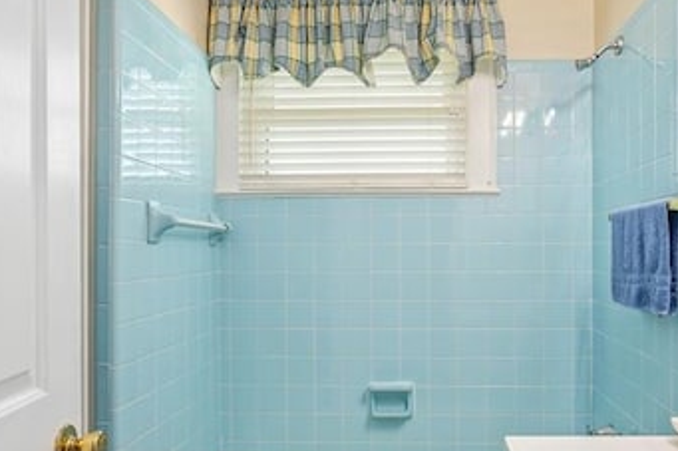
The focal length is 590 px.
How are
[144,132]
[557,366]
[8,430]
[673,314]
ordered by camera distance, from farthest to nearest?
[557,366] > [144,132] > [673,314] > [8,430]

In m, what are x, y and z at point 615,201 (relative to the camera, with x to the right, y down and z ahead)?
(0.98, -0.08, 1.98)

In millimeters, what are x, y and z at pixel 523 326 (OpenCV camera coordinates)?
(746, 407, 2277)

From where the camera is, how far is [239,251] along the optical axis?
2.44 meters

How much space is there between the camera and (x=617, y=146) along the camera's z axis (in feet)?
6.46

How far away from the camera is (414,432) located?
2317 millimetres

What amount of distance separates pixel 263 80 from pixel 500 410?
1.65 meters

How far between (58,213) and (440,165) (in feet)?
5.56

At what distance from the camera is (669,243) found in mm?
1411

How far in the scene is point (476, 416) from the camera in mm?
2288

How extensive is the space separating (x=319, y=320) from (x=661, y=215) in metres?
1.37

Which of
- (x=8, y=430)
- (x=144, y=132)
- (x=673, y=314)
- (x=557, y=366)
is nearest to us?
(x=8, y=430)

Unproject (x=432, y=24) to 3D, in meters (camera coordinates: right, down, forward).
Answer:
(0.37, -0.77, 2.25)

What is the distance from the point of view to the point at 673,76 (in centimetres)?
153

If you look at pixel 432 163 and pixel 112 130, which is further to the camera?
pixel 432 163

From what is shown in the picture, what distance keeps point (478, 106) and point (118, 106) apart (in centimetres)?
132

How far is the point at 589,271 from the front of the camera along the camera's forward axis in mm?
2242

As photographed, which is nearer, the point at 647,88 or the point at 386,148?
the point at 647,88

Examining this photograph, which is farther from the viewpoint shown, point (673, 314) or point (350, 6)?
point (350, 6)

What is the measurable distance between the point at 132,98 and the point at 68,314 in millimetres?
1022

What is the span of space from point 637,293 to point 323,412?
4.38ft

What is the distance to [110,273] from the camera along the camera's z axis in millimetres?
1686

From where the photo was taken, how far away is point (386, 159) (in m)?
2.39
